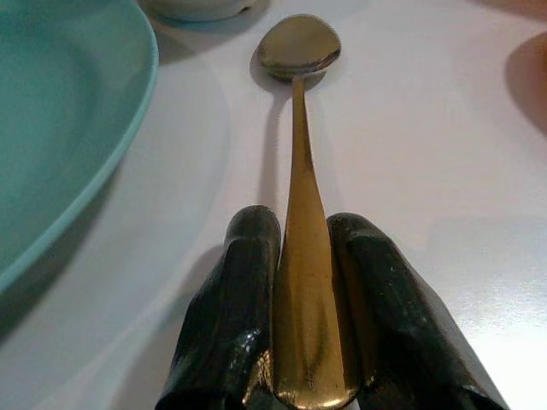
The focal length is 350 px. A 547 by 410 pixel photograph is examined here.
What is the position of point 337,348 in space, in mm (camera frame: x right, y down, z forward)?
(13, 30, 71)

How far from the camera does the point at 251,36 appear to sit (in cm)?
18.0

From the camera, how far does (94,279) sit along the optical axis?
10.4 centimetres

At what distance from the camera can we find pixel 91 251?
0.11m

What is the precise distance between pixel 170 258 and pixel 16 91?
0.10m

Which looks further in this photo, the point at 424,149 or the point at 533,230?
the point at 424,149

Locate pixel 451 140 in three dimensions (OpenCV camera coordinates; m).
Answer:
(0.071, -0.025, 0.138)

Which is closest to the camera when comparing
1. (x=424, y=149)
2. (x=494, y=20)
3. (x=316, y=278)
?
(x=316, y=278)

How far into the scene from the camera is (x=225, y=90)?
0.15 m

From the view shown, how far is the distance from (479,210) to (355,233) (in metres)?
0.06

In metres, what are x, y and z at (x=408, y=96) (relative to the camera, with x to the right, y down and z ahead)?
(0.060, -0.047, 0.153)

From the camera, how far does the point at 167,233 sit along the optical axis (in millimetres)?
113

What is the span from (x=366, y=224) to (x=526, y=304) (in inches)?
2.08

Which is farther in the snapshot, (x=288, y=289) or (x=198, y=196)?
(x=198, y=196)

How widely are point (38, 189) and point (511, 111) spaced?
0.18 m

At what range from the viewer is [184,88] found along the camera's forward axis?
0.509 feet

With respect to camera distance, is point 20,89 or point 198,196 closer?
point 198,196

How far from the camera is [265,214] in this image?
0.10 meters

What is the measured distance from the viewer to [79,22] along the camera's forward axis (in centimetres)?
14.7

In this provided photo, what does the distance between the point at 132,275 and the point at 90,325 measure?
1.7cm

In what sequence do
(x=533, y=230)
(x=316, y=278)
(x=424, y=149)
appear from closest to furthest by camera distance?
(x=316, y=278) → (x=533, y=230) → (x=424, y=149)

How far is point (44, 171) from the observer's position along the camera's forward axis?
117mm
